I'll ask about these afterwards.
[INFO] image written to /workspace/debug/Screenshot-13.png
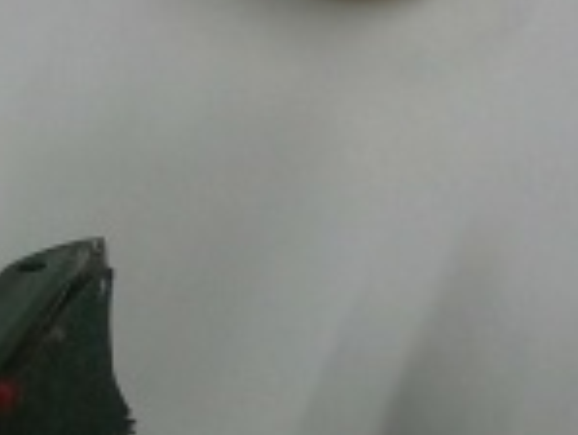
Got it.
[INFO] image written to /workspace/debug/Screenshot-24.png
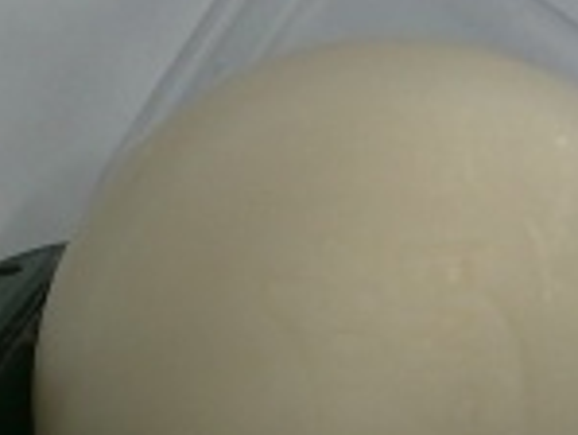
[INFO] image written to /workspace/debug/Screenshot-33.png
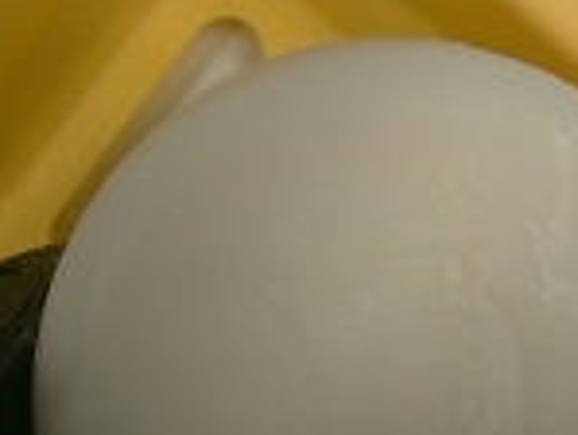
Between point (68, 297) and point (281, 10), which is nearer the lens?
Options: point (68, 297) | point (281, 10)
point (68, 297)
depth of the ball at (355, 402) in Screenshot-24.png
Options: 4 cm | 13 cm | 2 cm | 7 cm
7 cm
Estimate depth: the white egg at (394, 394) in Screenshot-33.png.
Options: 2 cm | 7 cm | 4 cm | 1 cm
7 cm
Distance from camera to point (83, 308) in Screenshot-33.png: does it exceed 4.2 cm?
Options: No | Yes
Yes
